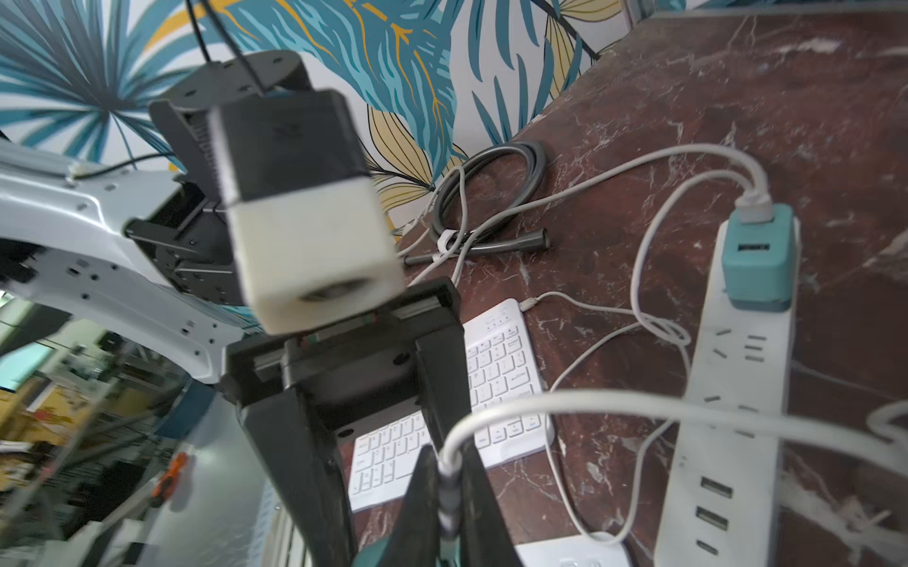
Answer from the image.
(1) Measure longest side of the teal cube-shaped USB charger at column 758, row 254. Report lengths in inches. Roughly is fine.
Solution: 2 in
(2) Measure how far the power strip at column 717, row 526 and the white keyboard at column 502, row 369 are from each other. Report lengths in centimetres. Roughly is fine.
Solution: 18 cm
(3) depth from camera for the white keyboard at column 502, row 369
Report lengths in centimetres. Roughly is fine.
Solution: 31 cm
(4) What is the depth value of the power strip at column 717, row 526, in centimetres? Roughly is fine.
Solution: 16 cm
